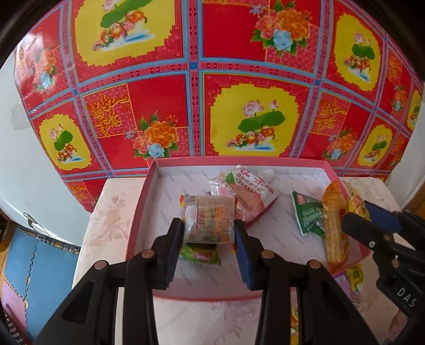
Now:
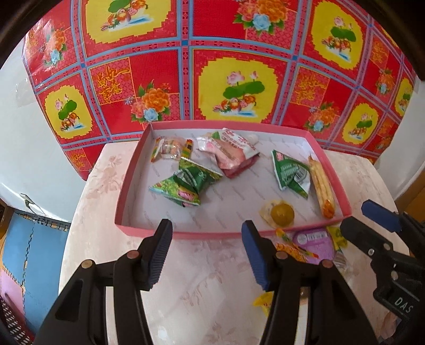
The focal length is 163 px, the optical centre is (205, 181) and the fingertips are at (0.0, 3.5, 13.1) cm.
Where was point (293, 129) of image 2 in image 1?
[312, 160]
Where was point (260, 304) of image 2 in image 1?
out of view
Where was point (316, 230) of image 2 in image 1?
[335, 275]
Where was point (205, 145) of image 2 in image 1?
[218, 191]
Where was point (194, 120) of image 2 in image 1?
[205, 156]
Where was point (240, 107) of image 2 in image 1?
[257, 141]
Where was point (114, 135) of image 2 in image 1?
[116, 171]
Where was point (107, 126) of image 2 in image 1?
[107, 161]
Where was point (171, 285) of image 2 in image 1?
[189, 341]
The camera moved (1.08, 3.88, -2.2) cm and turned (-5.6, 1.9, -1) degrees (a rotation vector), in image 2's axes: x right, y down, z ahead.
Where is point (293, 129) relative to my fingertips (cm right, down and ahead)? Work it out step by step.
Match in image 1: (312, 160)
Lens distortion: too large to triangulate
Depth by eye ≈ 24.1 cm
Right of the camera ≈ 15.2 cm
Down from the camera ≈ -9.0 cm
Offset = (right, down, depth) - fingertips = (15.2, -9.0, 24.1) - (0.0, 3.5, 13.1) = (15.2, -12.5, 11.0) cm
Would the fingertips close on that exact spot? no
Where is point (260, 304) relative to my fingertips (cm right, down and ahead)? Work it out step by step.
Match in image 1: out of view, so can't triangulate
Depth by eye ≈ 11.1 cm
Right of the camera ≈ 5.0 cm
Down from the camera ≈ 11.3 cm
Offset = (right, down, depth) - fingertips = (5.0, 11.3, 11.1) - (0.0, 3.5, 13.1) = (5.0, 7.8, -2.0) cm
Would the fingertips close on that exact spot? no
